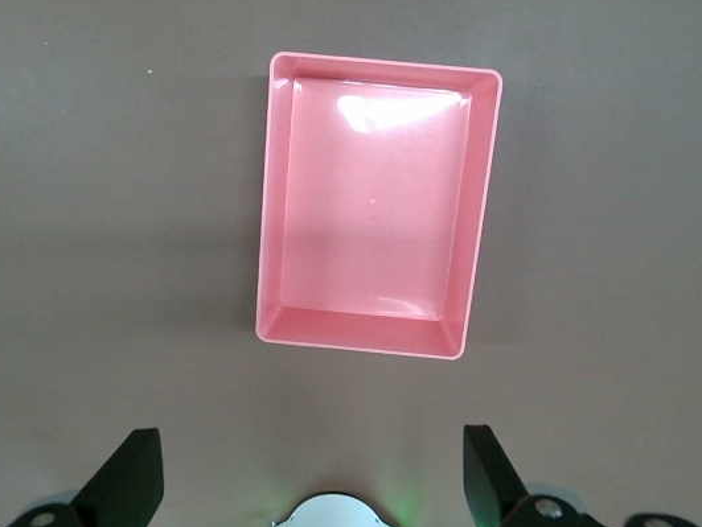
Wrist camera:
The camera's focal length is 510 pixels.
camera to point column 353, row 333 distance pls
Point column 353, row 333 appears at a camera distance of 25.0 inches.
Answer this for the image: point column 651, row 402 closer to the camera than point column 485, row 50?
no
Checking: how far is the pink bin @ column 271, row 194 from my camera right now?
From where the picture was taken, the pink bin @ column 271, row 194 is about 23.2 inches away.
